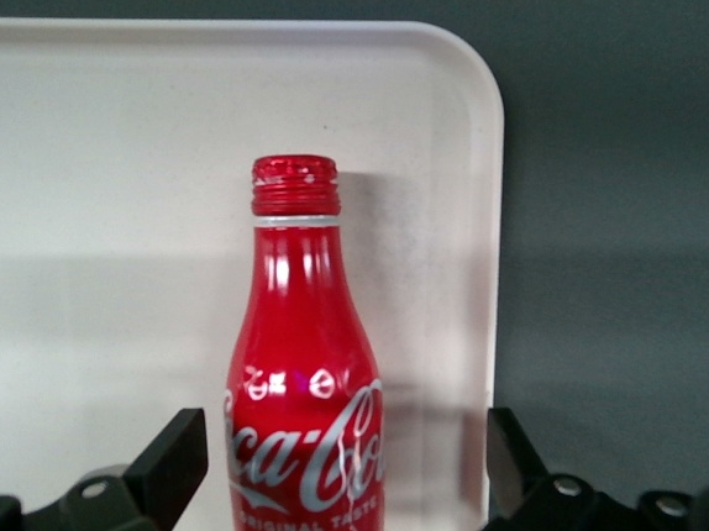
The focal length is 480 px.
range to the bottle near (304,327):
14 cm
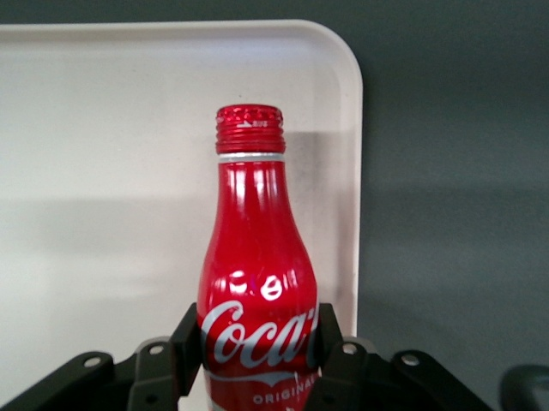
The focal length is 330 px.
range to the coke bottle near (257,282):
12 cm
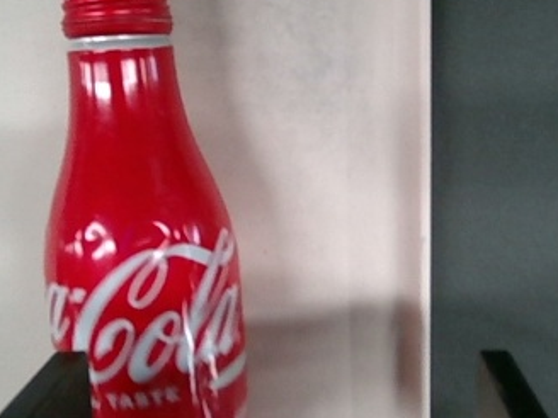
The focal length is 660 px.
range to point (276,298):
22 cm
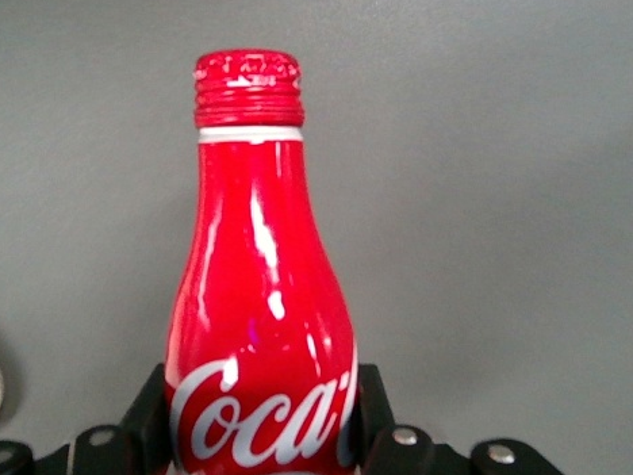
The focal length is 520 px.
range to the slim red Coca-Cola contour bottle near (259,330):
12 cm
